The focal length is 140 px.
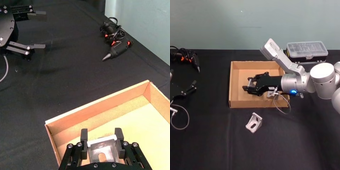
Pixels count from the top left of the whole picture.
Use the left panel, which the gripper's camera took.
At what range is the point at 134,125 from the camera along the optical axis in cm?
24.3

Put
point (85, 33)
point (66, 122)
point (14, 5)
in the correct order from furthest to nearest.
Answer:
point (14, 5)
point (85, 33)
point (66, 122)

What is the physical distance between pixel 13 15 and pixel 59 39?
0.182 m

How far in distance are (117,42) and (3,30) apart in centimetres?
26.5

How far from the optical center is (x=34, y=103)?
0.892 feet

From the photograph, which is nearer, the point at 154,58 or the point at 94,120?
the point at 94,120

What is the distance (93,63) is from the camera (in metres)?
0.355

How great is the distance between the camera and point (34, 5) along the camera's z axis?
1.953 feet

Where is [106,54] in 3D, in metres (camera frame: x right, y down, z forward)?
(0.056, -0.079, 0.361)

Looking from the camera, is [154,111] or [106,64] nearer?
[154,111]

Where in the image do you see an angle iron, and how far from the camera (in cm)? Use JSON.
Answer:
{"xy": [101, 150], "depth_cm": 16.1}

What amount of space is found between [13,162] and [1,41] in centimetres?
18.2

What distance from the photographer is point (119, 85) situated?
308 millimetres

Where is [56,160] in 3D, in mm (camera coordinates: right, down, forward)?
(-42, 111, 205)

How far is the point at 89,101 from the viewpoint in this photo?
0.910ft

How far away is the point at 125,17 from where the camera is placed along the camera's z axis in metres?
0.854

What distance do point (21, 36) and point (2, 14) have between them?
201 millimetres

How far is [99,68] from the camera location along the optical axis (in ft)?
1.122
